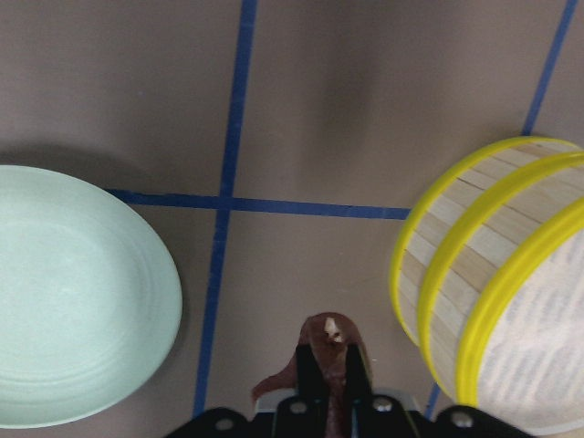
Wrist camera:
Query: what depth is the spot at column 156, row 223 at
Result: 320 millimetres
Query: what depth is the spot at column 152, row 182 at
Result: 308 millimetres
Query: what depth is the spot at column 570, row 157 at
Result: 313 millimetres
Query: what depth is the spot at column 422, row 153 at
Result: 363 millimetres
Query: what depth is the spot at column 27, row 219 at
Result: 285 millimetres
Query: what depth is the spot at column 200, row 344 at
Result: 368 millimetres
